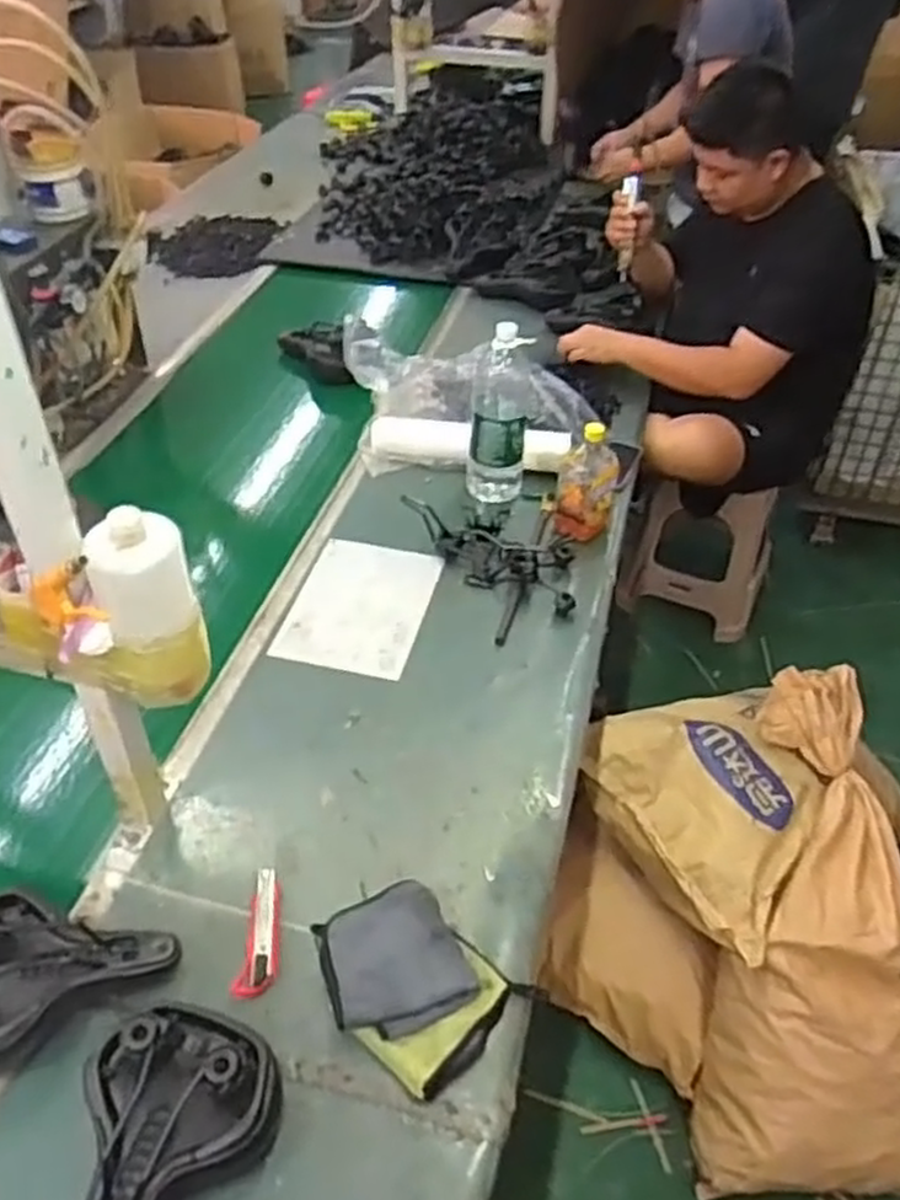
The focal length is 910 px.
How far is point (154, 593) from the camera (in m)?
0.901
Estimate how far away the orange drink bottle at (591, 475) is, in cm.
156.9
